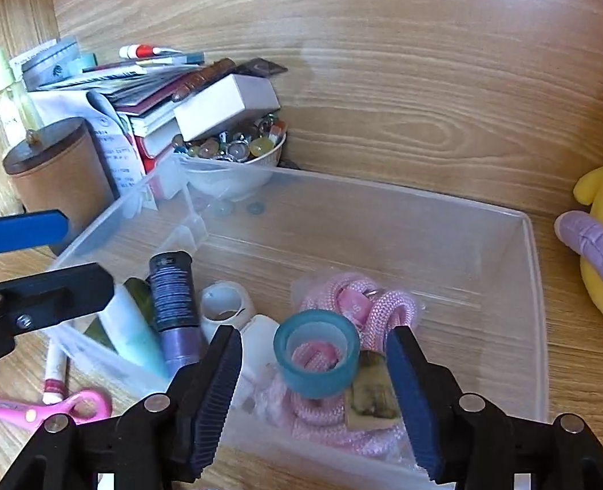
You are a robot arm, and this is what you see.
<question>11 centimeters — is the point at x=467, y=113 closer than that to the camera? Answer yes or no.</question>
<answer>no</answer>
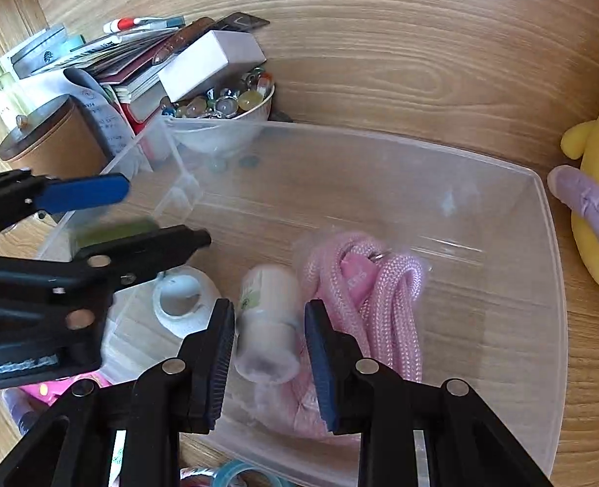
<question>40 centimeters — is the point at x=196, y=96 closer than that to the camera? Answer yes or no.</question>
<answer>yes</answer>
